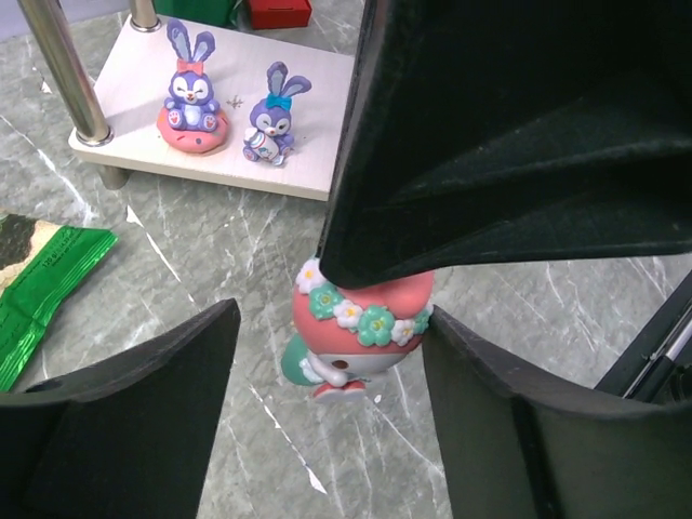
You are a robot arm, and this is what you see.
### Is pixel [228, 237] at a shallower depth than pixel [510, 357]?
no

### How much extra depth does pixel [240, 274] have over pixel [532, 383]? Report lengths in centimeters.
33.4 cm

### From pixel [541, 416], how far is pixel [640, 414]? Report lengths in centimeters.
2.0 cm

### how far is pixel [510, 357] from pixel [240, 274] in real life
Report lengths in centimeters.
34.6 cm

